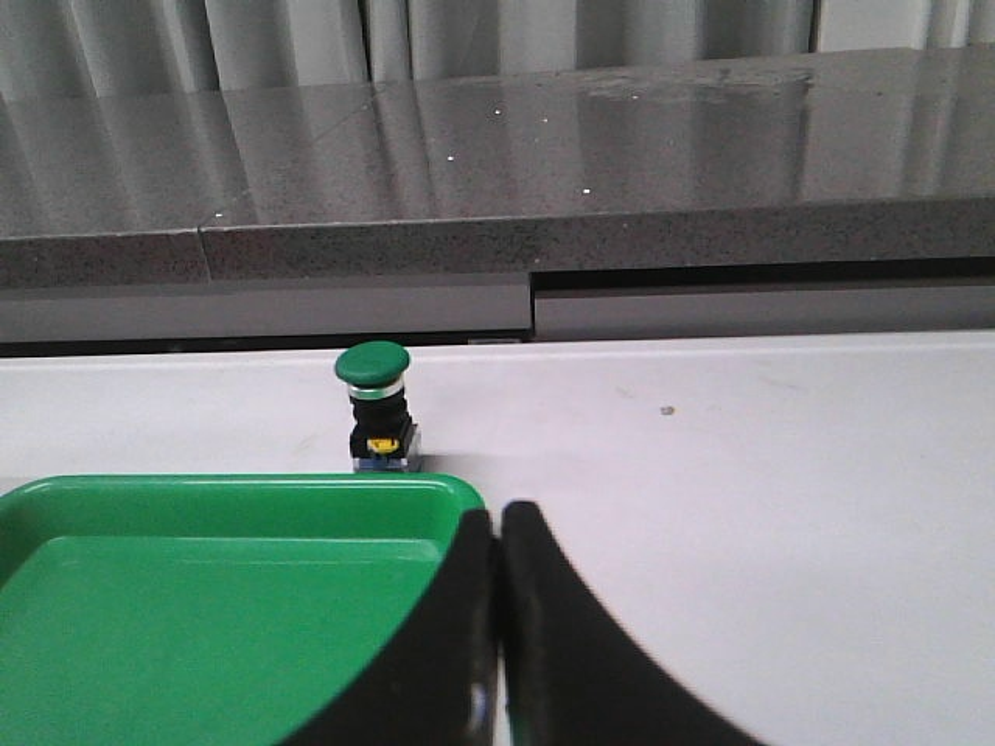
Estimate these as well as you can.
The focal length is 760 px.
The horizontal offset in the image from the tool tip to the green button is 6.6 centimetres to the left.
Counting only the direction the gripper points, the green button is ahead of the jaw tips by 25.9 centimetres.
